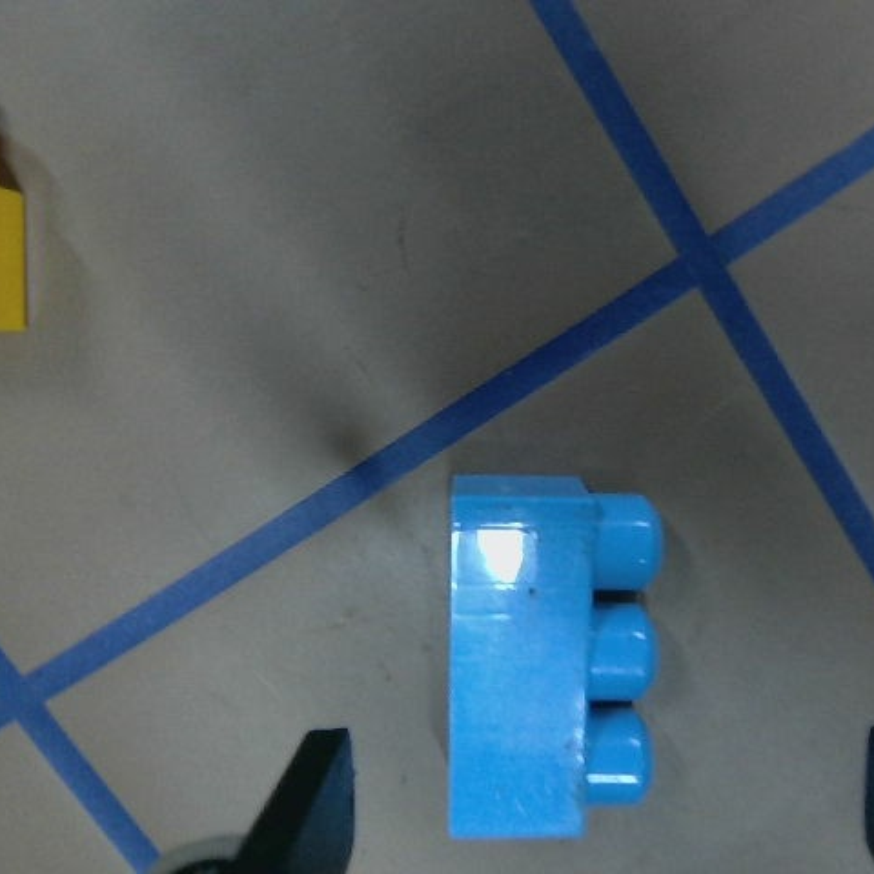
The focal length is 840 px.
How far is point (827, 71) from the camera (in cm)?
23.6
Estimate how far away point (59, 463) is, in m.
0.24
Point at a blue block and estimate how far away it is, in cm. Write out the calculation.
Pixel: (550, 665)
Endpoints: (450, 657), (656, 659)
Apparent span = sqrt((656 - 450)**2 + (659 - 657)**2) = 206 px
Actual span ~ 5.6 cm
Distance from the camera = focal length * actual span / apparent span = 840 * 5.6 / 206 = 22.8 cm
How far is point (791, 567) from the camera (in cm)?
25.7
